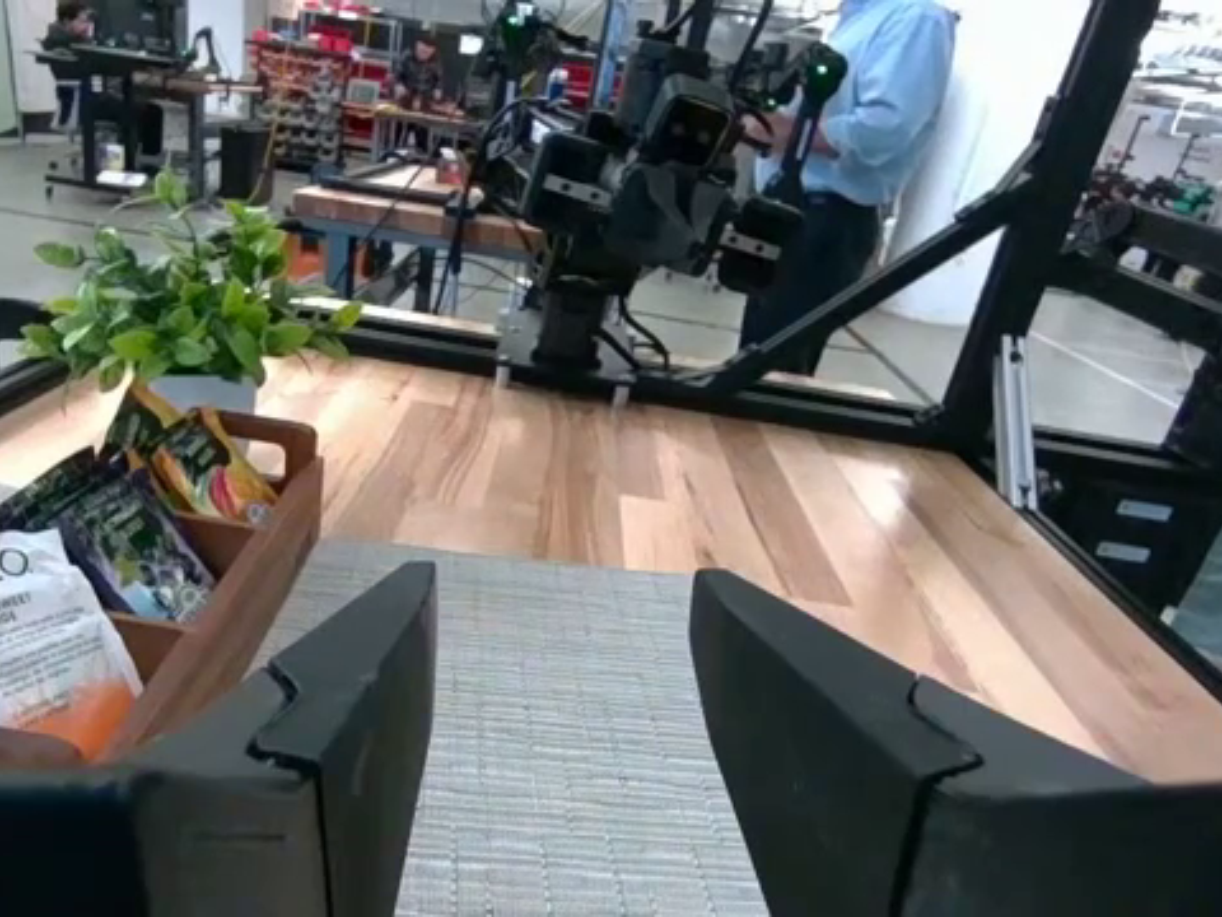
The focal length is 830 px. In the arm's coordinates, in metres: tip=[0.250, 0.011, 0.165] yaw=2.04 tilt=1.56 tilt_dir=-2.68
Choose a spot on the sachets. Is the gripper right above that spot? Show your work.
Sachets: pixel (44, 599)
Going straight down, the gripper lands: below the picture
Gap right in the picture ≈ -0.146 m
Gap up in the picture ≈ 0.132 m
Picture right, in the arm's axes = (cos(yaw), sin(yaw)) = (cos(2.04), sin(2.04)) = (-0.452, 0.892)
Picture up, in the arm's axes = (-sin(yaw), cos(yaw)) = (-0.892, -0.452)
Move = gap right · picture right + gap up · picture up = -0.146 · (-0.452, 0.892) + 0.132 · (-0.892, -0.452) = (-0.052, -0.190) m
Goal = tip + move = (0.250, 0.011) + (-0.052, -0.190) = (0.198, -0.179) m
Distance to move = √((-0.052)² + (-0.190)²) = 0.197 m
Lined up (within 0.02 m)? 0.197 ≥ 0.02, so no
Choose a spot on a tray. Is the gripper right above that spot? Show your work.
Tray: pixel (238, 599)
Going straight down, the gripper lands: below the picture
Gap right in the picture ≈ -0.101 m
Gap up in the picture ≈ 0.190 m
Picture right, in the arm's axes = (cos(yaw), sin(yaw)) = (cos(2.04), sin(2.04)) = (-0.452, 0.892)
Picture up, in the arm's axes = (-sin(yaw), cos(yaw)) = (-0.892, -0.452)
Move = gap right · picture right + gap up · picture up = -0.101 · (-0.452, 0.892) + 0.190 · (-0.892, -0.452) = (-0.124, -0.176) m
Goal = tip + move = (0.250, 0.011) + (-0.124, -0.176) = (0.126, -0.165) m
Distance to move = √((-0.124)² + (-0.176)²) = 0.215 m
Lined up (within 0.02 m)? 0.215 ≥ 0.02, so no
